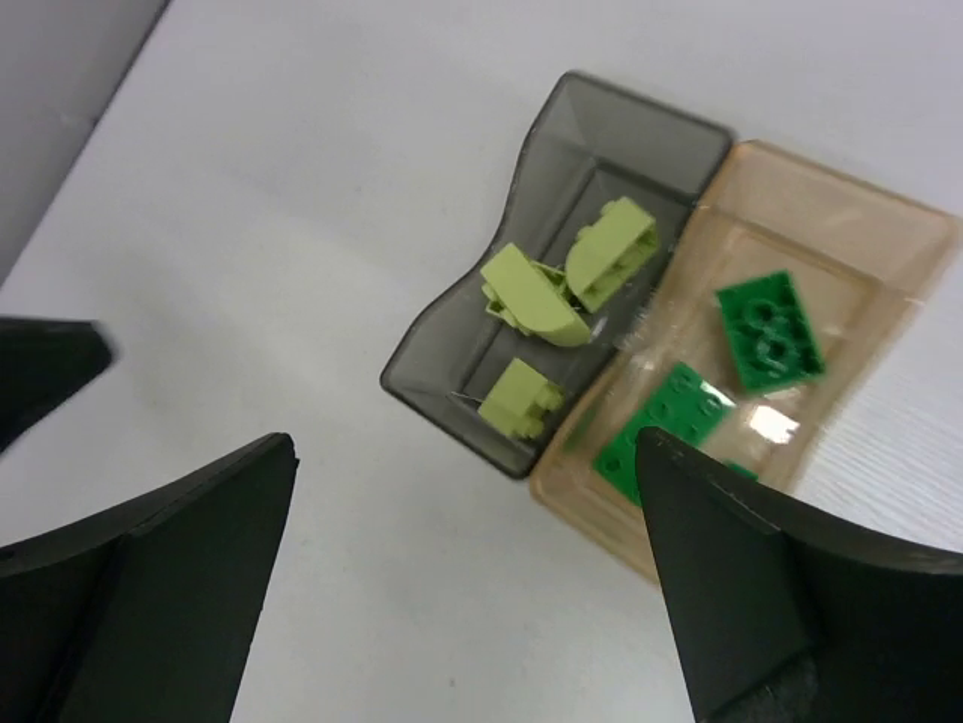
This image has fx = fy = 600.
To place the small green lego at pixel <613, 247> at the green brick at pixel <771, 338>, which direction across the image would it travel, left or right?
right

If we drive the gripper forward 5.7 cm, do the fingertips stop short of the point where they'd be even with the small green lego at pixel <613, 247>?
yes

